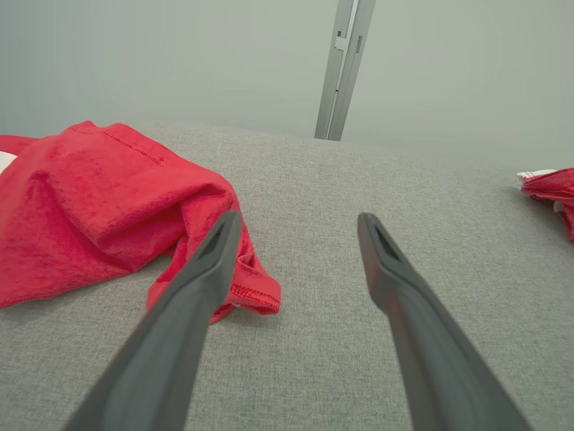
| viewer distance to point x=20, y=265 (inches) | 7 |
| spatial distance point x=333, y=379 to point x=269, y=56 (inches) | 27 |
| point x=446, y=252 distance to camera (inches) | 11 |
